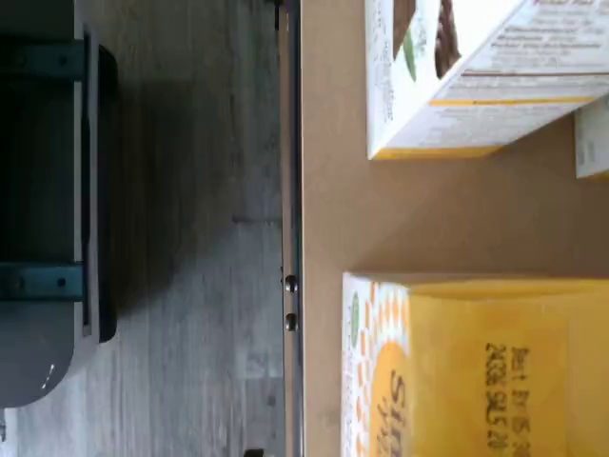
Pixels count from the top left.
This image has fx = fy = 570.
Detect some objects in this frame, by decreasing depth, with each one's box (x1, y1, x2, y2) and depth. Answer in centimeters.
1. gray plastic cart: [0, 2, 117, 407], 62.9 cm
2. white box: [365, 0, 609, 159], 14.1 cm
3. yellow box: [342, 274, 609, 457], 11.9 cm

